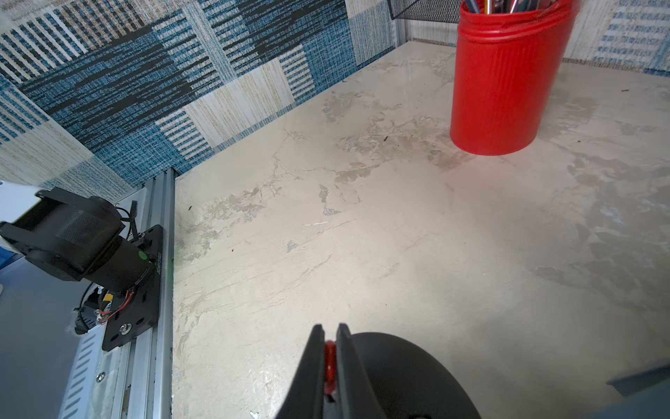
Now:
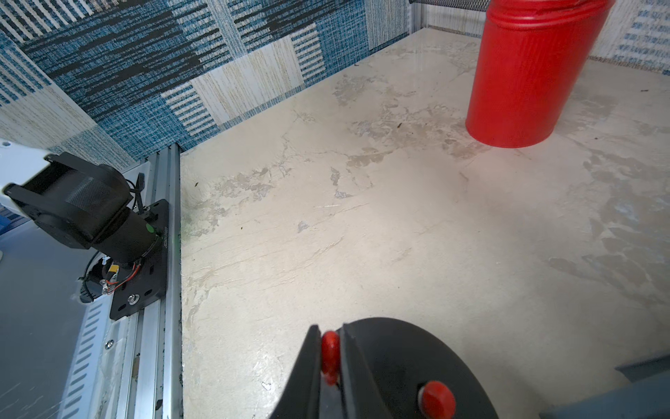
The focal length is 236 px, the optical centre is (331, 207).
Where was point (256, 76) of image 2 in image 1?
[247, 99]
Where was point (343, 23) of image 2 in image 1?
[330, 43]
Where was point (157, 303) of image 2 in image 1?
[149, 331]
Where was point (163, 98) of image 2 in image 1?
[158, 126]
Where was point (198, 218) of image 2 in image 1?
[190, 242]
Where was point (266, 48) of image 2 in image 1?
[255, 71]
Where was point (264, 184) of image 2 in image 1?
[255, 204]
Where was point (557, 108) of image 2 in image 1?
[536, 114]
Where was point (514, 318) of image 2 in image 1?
[502, 332]
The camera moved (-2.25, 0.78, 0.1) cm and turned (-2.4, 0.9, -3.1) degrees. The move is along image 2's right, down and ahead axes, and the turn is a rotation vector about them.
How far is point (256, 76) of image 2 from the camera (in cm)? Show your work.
Same point in image 1: (247, 99)
Lens distortion: small, but non-square pixels can throw off triangulation
Depth: about 58.9 cm
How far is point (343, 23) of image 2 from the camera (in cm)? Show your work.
Same point in image 1: (330, 43)
Lens distortion: small, but non-square pixels can throw off triangulation
Depth: about 60.7 cm
